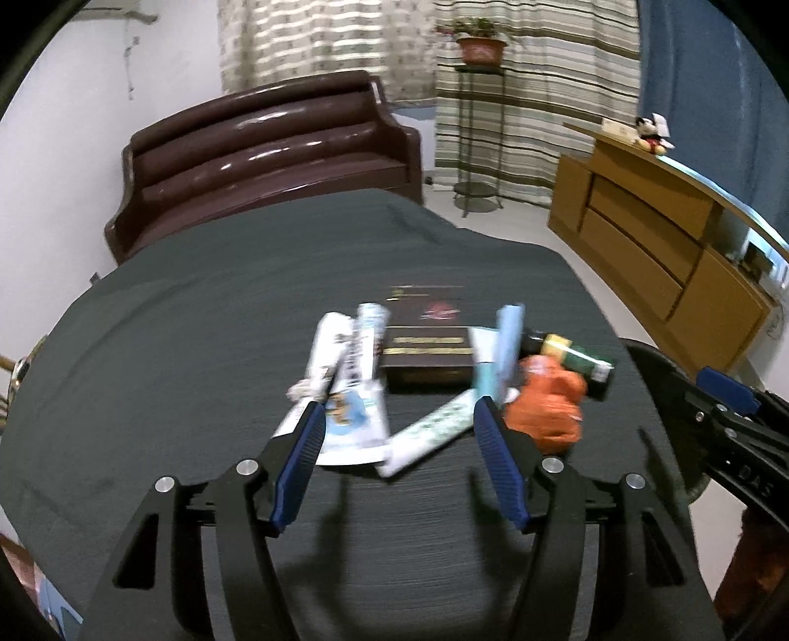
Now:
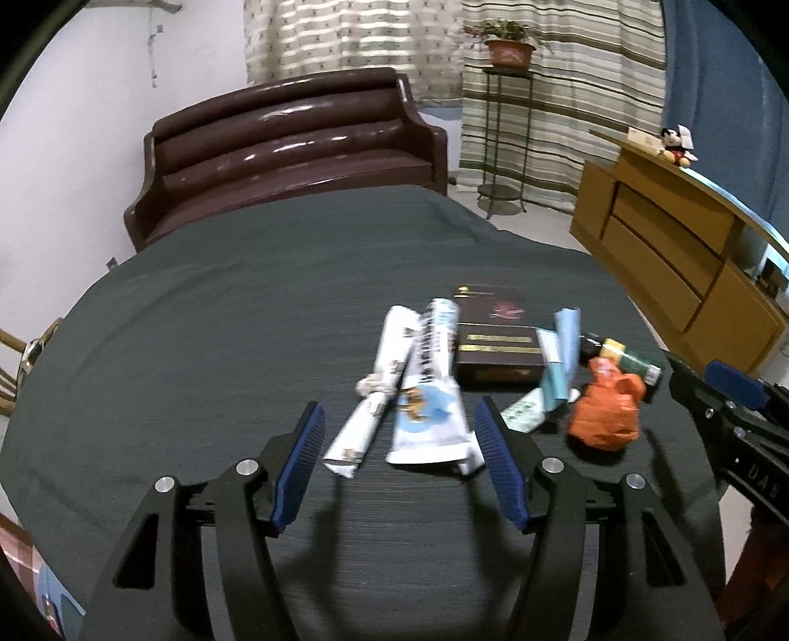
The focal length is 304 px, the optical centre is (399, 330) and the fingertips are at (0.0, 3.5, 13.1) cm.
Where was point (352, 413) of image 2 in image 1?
[284, 418]
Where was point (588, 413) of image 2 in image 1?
[516, 415]
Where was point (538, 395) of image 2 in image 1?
[470, 396]
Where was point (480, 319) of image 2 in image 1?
[409, 321]
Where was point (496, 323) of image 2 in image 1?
[427, 325]
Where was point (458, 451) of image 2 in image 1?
[376, 453]
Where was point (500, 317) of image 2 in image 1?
[431, 319]
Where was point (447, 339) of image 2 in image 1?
[373, 343]
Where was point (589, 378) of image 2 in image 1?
[521, 377]
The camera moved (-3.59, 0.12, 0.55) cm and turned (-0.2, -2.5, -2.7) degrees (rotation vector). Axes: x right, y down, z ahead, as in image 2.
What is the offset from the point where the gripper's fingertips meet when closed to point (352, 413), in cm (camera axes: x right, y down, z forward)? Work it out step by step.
Match in image 1: (284, 418)
Lens distortion: too large to triangulate
Estimated depth ≈ 17.1 cm
Right of the camera ≈ -2.8 cm
Down from the camera ≈ 4.8 cm
From the fingertips = (right, down, depth) − fingertips = (-2.8, 4.8, 17.1) − (0.0, 3.5, 13.1) = (-2.8, 1.3, 4.0) cm
Between the fingers? no
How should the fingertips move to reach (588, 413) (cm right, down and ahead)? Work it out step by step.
Match in image 1: (516, 415)
Lens distortion: too large to triangulate
Estimated depth ≈ 12.6 cm
Right of the camera ≈ 9.4 cm
Down from the camera ≈ 4.1 cm
From the fingertips = (right, down, depth) − fingertips = (9.4, 4.1, 12.6) − (0.0, 3.5, 13.1) = (9.4, 0.6, -0.5) cm
Between the fingers? no
